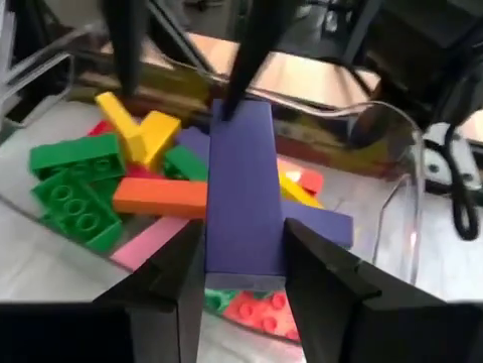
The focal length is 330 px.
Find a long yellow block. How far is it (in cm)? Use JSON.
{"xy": [119, 117], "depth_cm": 26.4}
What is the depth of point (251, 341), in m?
0.225
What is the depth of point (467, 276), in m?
0.266
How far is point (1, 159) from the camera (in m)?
0.305
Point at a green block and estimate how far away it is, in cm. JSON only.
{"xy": [88, 155], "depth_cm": 23.9}
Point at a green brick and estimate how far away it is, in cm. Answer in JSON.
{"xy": [78, 215], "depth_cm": 22.4}
